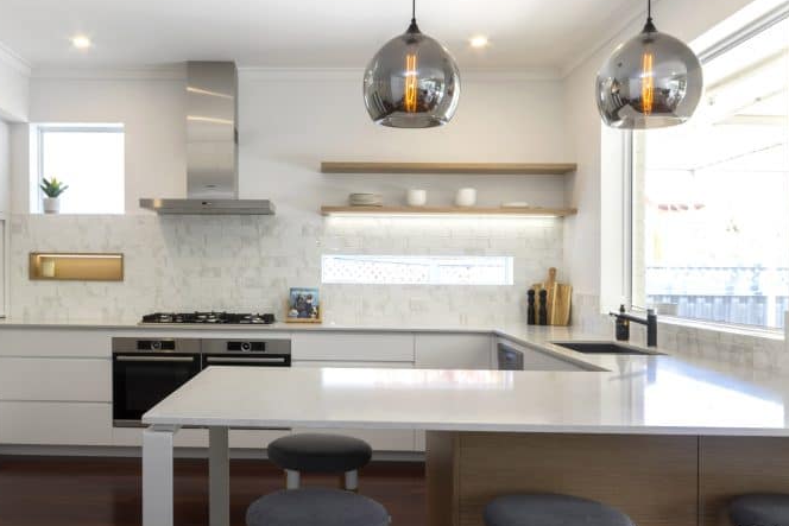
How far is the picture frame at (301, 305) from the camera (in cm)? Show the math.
Endpoints: (303, 286), (303, 323)
True size ≈ 26.4 cm
Size in pixels = 323 - 286 = 37 px
Focal length ≈ 640 px
Distance from the camera = focal length · true size / size in pixels = 640 · 26.4 / 37 = 456.6 cm
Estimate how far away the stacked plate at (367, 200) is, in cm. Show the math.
Endpoints: (347, 199), (382, 199)
True size ≈ 23.8 cm
Size in pixels = 382 - 347 = 35 px
Distance from the camera = focal length · true size / size in pixels = 640 · 23.8 / 35 = 435.2 cm
